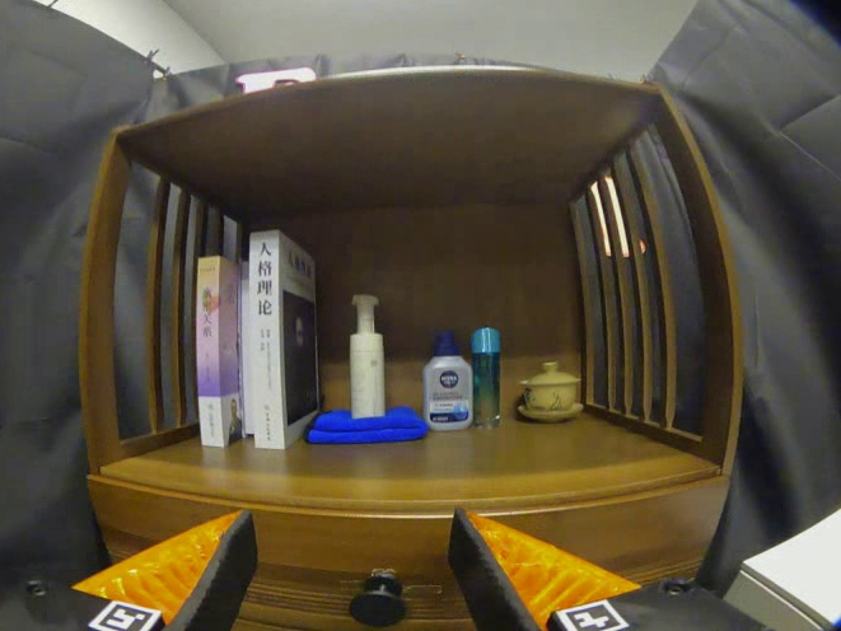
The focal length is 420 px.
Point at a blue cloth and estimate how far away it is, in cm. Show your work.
Position in the image: (337, 429)
Endpoints: (311, 428), (423, 423)
Size in pixels = sqrt((423 - 311)**2 + (428 - 423)**2) = 112 px
Real size ~ 12.7 cm
Distance from the camera = focal length * real size / size in pixels = 420 * 12.7 / 112 = 47.6 cm
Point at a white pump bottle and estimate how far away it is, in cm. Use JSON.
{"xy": [367, 365], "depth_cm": 52.3}
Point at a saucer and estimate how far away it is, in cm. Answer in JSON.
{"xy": [575, 410], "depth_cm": 49.6}
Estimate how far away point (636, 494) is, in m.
0.245
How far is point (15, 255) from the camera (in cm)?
67.9
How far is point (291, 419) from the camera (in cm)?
46.0
